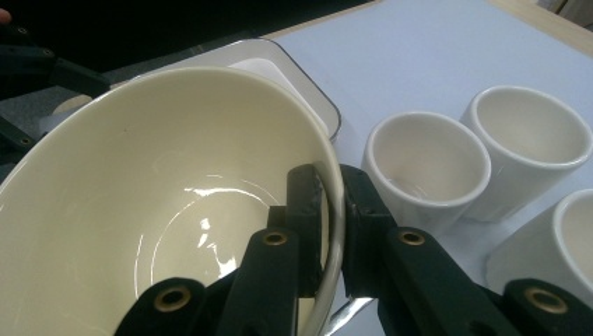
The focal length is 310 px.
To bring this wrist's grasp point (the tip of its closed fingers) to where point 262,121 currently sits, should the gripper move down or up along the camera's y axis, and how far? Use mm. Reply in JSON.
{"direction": "up", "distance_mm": 23}

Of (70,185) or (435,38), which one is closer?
(70,185)

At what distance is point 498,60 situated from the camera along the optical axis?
30.7cm

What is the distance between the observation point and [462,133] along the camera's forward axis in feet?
0.547

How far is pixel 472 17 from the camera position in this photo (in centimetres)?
35.3

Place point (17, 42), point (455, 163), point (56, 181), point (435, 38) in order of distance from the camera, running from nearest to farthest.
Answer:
point (56, 181), point (455, 163), point (17, 42), point (435, 38)

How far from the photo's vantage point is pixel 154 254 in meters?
0.130

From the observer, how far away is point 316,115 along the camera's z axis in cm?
25.7

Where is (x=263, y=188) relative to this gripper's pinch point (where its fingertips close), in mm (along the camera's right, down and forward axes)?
(-24, 3, 27)

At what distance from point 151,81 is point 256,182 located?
2.49 inches

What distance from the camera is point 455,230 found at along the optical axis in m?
0.205

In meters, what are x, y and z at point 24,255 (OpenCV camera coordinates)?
(-0.081, 0.026, 0.091)

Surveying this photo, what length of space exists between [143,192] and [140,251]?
0.082 ft

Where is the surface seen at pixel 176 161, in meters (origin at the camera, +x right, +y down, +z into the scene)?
(-0.051, -0.003, 0.131)

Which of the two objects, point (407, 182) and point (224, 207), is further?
point (407, 182)

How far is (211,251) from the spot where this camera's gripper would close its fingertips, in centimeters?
5.8

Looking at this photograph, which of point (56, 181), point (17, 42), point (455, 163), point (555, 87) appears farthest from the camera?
point (555, 87)

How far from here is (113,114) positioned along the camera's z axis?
0.321ft

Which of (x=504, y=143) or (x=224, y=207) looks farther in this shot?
(x=504, y=143)

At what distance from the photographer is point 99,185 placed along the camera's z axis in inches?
4.40

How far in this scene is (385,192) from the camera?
152mm

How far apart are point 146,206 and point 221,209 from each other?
0.105 ft

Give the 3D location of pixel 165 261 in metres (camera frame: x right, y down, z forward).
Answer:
(-0.056, 0.040, 0.130)

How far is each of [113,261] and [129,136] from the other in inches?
1.96

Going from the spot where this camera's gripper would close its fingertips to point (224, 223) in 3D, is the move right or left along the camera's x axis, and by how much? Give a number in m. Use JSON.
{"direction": "left", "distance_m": 0.041}

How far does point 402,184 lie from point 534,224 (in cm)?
8.1

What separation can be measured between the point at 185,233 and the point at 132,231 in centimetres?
2.1
